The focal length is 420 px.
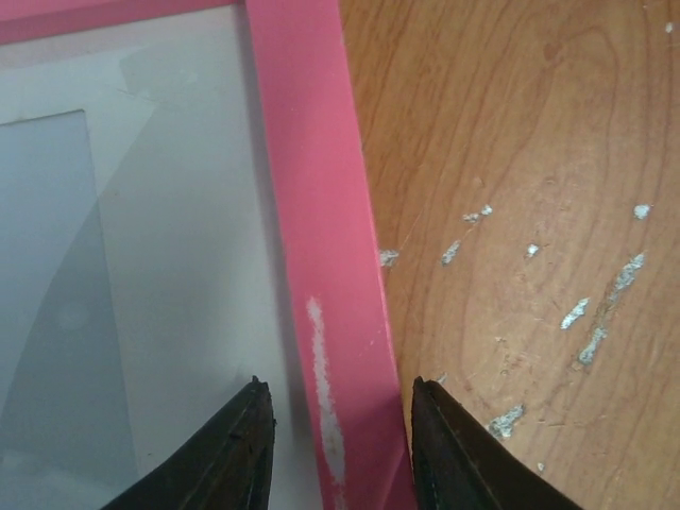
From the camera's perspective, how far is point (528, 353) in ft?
0.351

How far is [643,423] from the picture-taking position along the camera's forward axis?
106mm

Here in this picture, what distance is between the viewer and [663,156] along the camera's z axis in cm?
10.7

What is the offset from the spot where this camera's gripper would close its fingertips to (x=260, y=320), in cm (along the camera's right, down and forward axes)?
(-2.0, -1.9, 0.7)

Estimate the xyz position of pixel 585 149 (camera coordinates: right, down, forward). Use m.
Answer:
(0.065, -0.028, 0.107)

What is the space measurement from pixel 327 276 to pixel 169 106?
0.187ft

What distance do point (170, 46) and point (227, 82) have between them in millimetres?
17

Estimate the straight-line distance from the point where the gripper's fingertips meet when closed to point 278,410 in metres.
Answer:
0.017

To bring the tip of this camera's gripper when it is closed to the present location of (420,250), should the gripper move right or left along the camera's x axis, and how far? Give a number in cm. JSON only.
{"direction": "right", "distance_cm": 2.0}

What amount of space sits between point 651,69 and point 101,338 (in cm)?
15.7

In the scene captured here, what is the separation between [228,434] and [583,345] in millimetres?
90

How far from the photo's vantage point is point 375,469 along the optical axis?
87 millimetres

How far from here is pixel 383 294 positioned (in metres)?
0.093

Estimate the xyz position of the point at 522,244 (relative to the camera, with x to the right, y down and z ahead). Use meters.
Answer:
(0.048, -0.003, 0.107)

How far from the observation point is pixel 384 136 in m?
0.109

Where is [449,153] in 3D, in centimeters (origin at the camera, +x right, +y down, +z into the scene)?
(3.0, -2.7, 10.9)

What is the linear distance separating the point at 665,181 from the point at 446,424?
0.293 feet

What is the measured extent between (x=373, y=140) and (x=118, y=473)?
107 mm

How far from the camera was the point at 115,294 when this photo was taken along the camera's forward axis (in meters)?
0.104

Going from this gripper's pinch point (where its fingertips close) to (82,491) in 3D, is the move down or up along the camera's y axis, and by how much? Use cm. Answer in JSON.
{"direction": "down", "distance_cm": 2.5}

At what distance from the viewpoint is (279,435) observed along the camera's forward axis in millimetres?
101

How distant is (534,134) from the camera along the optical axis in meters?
0.108
